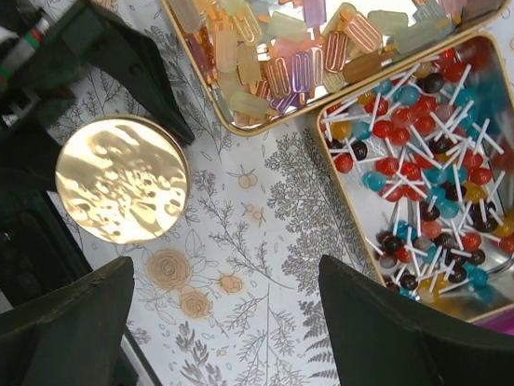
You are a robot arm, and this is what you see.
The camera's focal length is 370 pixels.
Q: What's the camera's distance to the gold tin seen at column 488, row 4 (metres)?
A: 0.223 metres.
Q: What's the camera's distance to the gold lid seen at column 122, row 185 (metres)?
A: 0.226 metres.
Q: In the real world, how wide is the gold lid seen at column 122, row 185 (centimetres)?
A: 8.2 centimetres.
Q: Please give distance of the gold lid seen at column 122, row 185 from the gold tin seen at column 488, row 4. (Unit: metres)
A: 0.251 metres.
